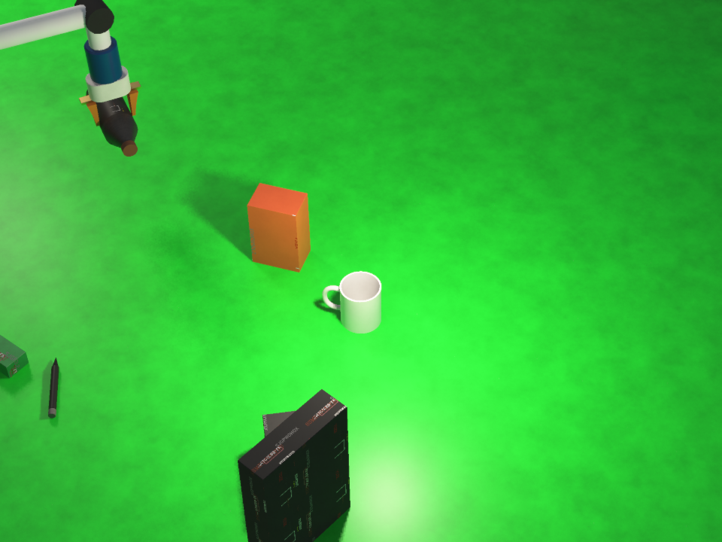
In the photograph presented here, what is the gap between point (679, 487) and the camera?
7.987 feet

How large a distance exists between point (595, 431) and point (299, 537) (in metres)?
0.582

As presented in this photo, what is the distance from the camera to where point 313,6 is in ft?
11.239

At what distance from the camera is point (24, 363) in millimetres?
2639

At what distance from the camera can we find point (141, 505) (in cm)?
242.3

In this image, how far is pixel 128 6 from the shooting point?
11.272 ft

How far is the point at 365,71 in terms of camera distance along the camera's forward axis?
3.246 metres

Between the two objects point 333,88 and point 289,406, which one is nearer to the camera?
point 289,406

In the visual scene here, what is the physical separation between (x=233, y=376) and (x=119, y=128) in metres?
0.545

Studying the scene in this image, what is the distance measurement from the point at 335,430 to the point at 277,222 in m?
0.617

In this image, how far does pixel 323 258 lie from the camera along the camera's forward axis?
2830 mm

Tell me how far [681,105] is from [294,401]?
3.898 ft

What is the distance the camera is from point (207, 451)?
98.47 inches

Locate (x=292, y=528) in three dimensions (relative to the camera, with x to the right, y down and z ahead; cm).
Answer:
(-11.2, 41.9, 227.7)

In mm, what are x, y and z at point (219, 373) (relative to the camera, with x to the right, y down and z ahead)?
(-266, 192, 2626)

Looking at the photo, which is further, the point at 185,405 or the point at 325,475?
the point at 185,405

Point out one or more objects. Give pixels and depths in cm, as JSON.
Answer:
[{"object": "mug", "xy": [358, 302], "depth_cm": 262.5}, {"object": "bottle", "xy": [118, 125], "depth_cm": 274.4}]

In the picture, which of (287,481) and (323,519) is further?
(323,519)
